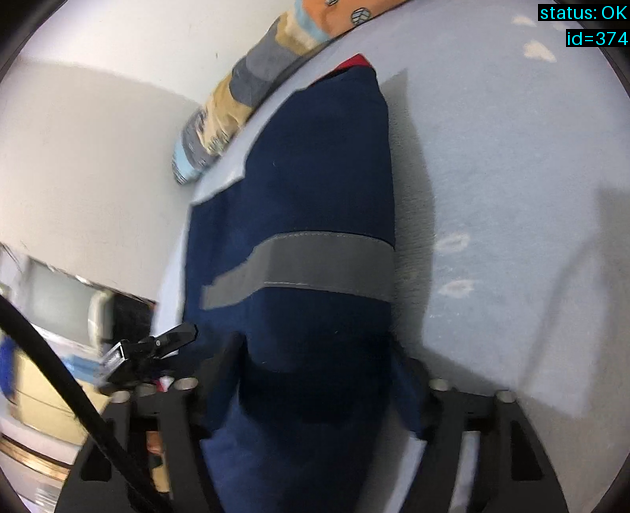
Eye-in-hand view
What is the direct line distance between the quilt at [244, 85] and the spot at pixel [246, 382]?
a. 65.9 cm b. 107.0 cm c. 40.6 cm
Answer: a
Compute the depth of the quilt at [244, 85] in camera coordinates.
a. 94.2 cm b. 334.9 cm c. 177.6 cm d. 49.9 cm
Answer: d
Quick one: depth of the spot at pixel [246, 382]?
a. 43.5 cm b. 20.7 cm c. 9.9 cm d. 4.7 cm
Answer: c
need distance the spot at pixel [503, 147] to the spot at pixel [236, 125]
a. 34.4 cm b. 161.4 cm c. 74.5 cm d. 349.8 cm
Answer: c
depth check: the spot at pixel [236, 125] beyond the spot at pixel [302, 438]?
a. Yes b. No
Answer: a
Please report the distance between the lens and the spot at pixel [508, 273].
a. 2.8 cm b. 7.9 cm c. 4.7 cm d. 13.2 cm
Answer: b
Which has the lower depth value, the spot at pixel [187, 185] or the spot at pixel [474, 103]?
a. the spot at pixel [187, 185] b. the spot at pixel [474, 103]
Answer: b
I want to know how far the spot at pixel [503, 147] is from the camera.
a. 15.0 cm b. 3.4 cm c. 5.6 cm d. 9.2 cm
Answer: d
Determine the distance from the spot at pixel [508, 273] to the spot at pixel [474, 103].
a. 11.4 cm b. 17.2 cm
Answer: a
